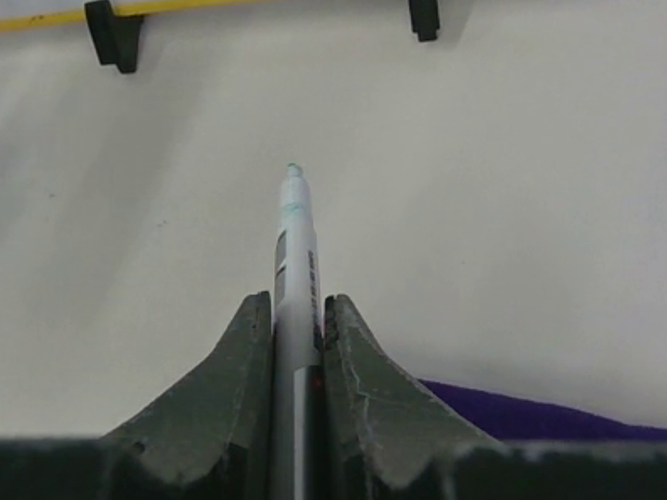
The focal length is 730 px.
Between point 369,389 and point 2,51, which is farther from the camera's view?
point 2,51

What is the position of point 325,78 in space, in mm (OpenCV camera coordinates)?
(-4, -84, 352)

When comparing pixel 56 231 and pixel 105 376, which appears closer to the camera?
pixel 105 376

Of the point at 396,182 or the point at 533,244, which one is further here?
the point at 396,182

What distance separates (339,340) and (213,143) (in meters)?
0.250

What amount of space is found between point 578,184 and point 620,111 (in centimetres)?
4.0

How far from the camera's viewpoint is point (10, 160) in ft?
1.202

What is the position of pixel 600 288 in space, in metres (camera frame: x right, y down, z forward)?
(0.106, 0.015, 0.294)

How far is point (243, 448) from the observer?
7.6cm

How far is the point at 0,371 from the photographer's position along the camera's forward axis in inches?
12.78

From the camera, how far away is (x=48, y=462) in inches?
1.30

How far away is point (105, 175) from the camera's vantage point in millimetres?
353

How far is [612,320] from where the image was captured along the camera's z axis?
28.9 centimetres

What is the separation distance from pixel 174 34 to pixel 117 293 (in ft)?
0.470

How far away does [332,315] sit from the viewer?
13.0 centimetres

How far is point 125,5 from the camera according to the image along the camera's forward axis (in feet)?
1.162

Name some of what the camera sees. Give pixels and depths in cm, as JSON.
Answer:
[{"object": "grey marker", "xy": [293, 239], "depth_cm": 17.2}]

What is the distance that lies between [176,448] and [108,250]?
28.0 centimetres
